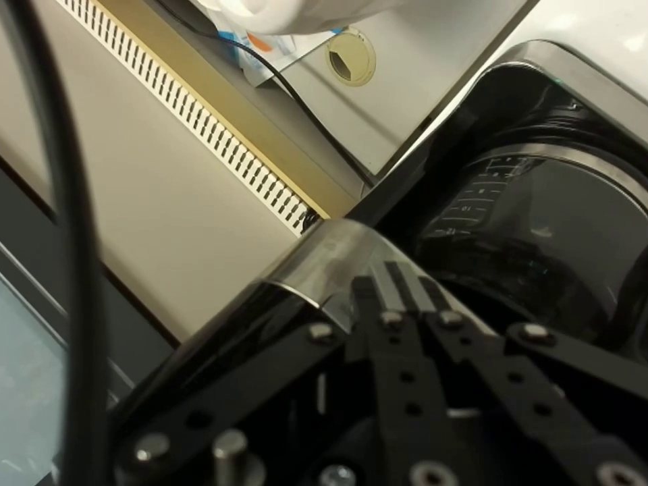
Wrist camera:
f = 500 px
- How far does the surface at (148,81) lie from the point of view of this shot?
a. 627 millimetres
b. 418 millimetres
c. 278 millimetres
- a
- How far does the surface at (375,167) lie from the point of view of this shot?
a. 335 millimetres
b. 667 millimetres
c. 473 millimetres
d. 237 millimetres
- b
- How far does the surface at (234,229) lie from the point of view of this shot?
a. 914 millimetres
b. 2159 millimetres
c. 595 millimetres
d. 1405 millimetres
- c
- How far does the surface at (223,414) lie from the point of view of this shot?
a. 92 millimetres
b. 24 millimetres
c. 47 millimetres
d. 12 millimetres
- a
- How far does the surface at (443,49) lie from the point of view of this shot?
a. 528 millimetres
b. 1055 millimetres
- a
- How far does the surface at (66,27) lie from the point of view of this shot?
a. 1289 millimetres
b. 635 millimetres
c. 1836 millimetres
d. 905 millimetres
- b
